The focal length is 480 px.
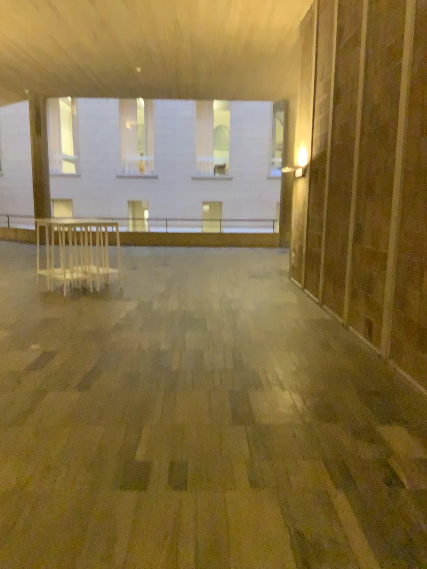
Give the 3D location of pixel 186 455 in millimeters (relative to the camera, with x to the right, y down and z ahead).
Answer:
(-160, 1101, 2953)

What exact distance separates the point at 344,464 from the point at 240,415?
88 cm

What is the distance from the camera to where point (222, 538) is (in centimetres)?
223

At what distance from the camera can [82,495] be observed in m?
2.53

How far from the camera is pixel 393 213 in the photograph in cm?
441

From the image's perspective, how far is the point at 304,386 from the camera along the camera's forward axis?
4.08 metres

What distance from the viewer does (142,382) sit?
4.12 metres

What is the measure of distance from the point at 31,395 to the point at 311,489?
2.33m

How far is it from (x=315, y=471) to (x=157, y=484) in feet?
3.04

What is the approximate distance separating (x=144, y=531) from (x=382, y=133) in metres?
3.96

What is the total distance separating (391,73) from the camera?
4336 mm

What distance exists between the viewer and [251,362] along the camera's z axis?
4668 mm

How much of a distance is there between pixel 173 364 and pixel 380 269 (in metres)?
2.24

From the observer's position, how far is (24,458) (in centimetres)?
289

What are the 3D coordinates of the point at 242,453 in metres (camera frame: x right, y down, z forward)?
(0.19, 1.10, 2.99)

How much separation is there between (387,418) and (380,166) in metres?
2.42

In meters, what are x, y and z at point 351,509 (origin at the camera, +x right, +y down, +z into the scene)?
(0.72, 1.20, 2.47)

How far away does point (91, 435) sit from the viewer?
3.18 meters
